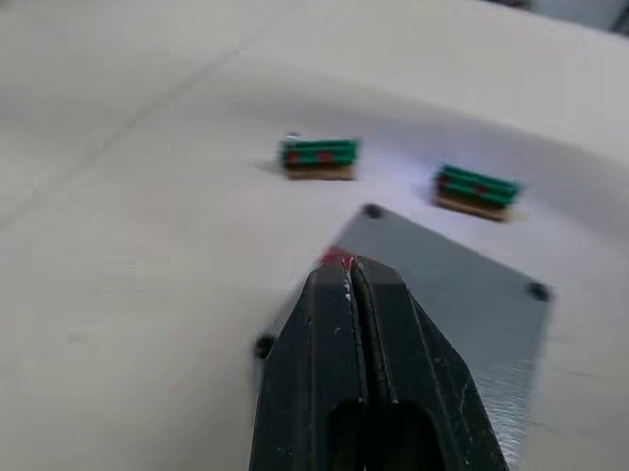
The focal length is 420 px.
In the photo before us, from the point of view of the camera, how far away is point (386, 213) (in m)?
0.158

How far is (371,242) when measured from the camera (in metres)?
0.217

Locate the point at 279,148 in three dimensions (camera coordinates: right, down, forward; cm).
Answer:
(-2.2, -5.4, 26.2)

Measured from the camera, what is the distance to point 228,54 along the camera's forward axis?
33.7 centimetres

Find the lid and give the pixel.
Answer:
(451,304)

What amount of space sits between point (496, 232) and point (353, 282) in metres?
0.176

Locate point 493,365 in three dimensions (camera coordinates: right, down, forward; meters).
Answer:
(0.060, 0.044, 0.142)

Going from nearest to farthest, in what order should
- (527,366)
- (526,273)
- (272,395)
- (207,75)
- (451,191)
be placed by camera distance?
(272,395) → (527,366) → (526,273) → (451,191) → (207,75)

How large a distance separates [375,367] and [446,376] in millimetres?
10

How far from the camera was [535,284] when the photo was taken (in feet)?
0.516

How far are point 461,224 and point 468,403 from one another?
0.183 metres

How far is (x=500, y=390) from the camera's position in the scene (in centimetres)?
13.2

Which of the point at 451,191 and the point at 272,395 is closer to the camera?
the point at 272,395

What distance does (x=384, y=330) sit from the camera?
6.6cm

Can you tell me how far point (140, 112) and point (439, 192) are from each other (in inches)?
7.59

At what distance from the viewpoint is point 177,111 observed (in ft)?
0.896

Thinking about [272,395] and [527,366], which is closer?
[272,395]

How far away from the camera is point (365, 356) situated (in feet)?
0.213
